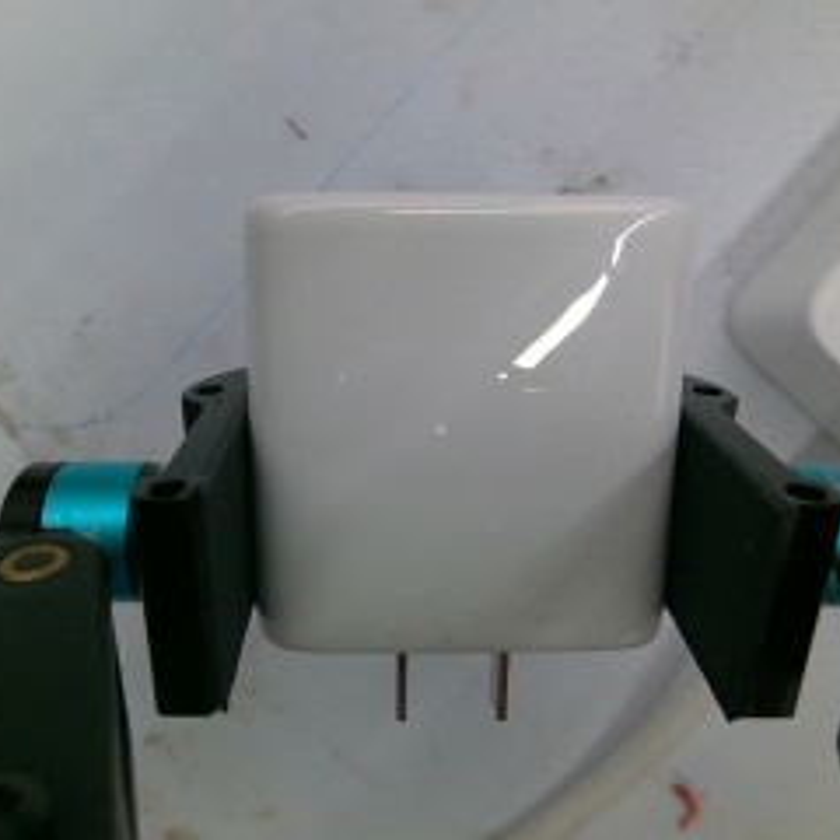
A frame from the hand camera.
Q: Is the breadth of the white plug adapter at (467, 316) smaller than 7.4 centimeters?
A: Yes.
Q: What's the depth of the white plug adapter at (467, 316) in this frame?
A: Roughly 0.084 meters.
